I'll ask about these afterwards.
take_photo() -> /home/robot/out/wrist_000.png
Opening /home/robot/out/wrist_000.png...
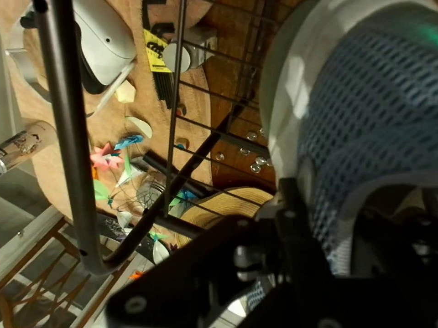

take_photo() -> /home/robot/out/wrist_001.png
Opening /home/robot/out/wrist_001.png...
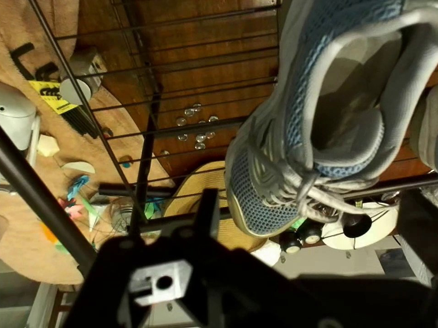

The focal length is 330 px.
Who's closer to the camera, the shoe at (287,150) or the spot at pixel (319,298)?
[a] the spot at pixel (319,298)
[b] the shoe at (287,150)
a

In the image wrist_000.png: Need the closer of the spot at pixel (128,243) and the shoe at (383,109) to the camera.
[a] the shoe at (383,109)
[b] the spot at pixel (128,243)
a

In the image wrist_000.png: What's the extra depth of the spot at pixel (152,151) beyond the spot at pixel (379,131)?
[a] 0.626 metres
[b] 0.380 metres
a

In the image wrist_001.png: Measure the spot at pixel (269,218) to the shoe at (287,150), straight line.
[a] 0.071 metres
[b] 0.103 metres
b

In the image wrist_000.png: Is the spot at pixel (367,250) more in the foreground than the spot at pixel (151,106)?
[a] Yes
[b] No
a

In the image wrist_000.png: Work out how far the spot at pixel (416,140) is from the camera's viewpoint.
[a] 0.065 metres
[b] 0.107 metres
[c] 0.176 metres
b

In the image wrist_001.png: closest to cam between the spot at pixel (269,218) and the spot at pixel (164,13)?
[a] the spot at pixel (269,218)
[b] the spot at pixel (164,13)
a

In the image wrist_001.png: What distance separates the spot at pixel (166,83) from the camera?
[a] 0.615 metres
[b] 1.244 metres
a

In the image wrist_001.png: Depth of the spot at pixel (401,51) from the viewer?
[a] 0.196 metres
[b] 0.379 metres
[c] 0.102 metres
a

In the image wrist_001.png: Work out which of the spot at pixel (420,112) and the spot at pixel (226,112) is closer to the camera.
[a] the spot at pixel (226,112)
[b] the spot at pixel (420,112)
b

